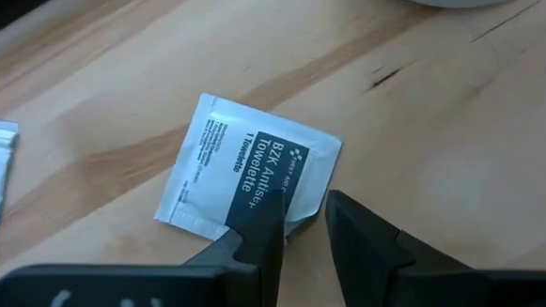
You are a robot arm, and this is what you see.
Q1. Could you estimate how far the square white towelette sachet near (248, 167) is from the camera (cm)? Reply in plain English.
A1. The square white towelette sachet near (248, 167) has a depth from the camera of 11.3 cm.

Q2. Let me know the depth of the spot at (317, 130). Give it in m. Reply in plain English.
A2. The spot at (317, 130) sits 0.111 m from the camera.

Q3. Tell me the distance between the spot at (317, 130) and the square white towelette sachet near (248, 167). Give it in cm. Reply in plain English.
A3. As the crow flies, the spot at (317, 130) to the square white towelette sachet near (248, 167) is 2.9 cm.

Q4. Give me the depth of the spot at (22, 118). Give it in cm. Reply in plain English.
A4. Relative to the camera, the spot at (22, 118) sits at a depth of 13.1 cm.

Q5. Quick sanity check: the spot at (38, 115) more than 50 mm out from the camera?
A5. yes

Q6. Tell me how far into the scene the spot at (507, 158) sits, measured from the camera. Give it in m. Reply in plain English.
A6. From the lens, the spot at (507, 158) is about 0.100 m away.

